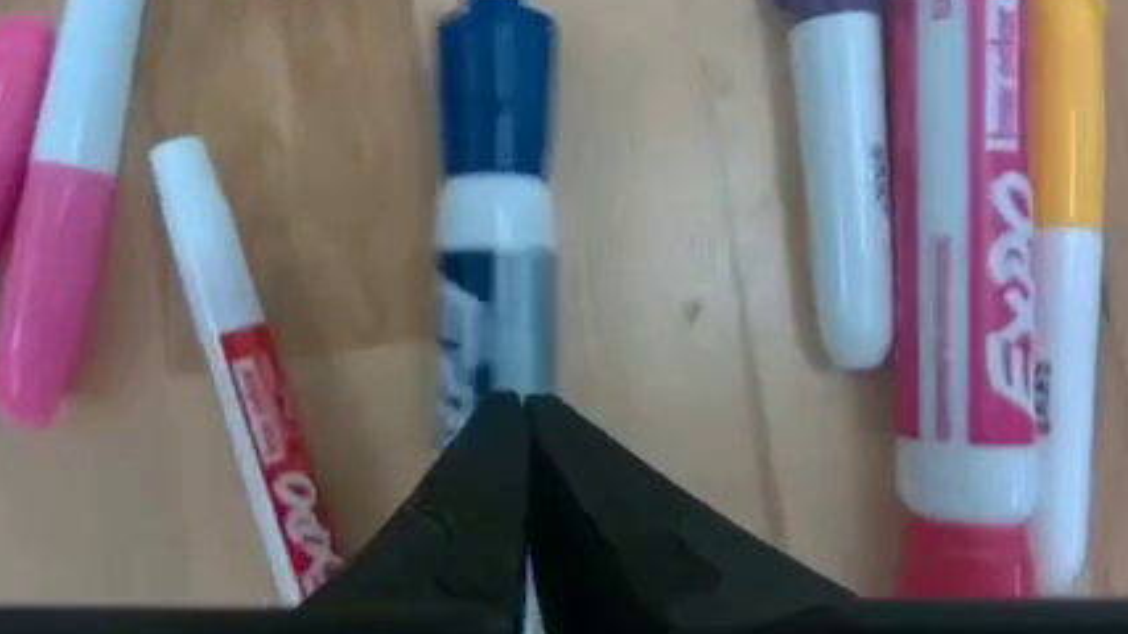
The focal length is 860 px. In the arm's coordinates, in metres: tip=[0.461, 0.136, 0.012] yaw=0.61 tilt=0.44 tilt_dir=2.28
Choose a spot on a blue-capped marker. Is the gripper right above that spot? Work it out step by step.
Blue-capped marker: at (490, 215)
Going straight down, the gripper lands at: (516, 408)
Offset right in the image ≈ -0.004 m
Offset up in the image ≈ 0.028 m
Image right, in the arm's axes = (cos(yaw), sin(yaw)) = (cos(0.61), sin(0.61)) = (0.820, 0.573)
Image up, in the arm's axes = (-sin(yaw), cos(yaw)) = (-0.573, 0.820)
Move = offset right × image right + offset up × image up = -0.004 × (0.820, 0.573) + 0.028 × (-0.573, 0.820) = (-0.019, 0.021) m
Goal = tip + move = (0.461, 0.136) + (-0.019, 0.021) = (0.442, 0.157) m
Length of the move = √((-0.019)² + 0.021²) = 0.028 m
Lined up (within 0.02 m)? 0.028 ≥ 0.02, so no
